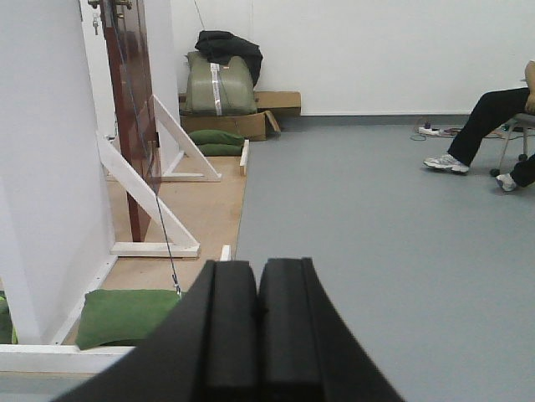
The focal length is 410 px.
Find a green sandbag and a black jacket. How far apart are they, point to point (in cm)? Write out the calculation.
Green sandbag: pixel (121, 316), depth ≈ 123.2 cm
Black jacket: pixel (225, 44), depth ≈ 367.3 cm
Gap in the image plane ≈ 162.5 cm
Depth gap = 367.3 - 123.2 = 244.1 cm
Total distance = √(gap in the image plane² + depth gap²) = √(162.5² + 244.1²) = 293.2 cm
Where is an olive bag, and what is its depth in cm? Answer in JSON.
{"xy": [218, 85], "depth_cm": 355.0}
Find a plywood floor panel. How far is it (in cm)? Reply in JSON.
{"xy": [208, 209], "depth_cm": 232.7}
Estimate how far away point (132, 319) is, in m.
1.231
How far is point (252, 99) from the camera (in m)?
3.622
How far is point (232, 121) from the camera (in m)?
3.594
